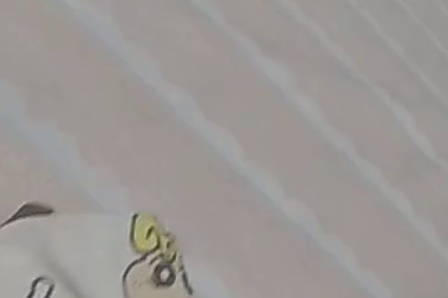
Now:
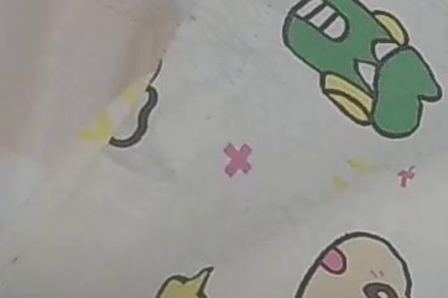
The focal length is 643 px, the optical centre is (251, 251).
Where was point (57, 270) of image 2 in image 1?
out of view
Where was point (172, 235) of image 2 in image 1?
out of view
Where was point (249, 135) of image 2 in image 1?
out of view
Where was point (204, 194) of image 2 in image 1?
out of view
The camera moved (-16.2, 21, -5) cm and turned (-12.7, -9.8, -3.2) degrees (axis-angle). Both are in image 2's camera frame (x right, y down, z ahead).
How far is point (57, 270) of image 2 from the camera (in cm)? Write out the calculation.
In image 1: out of view, so can't triangulate
Depth by eye: about 12.9 cm
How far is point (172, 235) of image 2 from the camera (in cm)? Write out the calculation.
In image 1: out of view, so can't triangulate
Depth by eye: about 13.5 cm
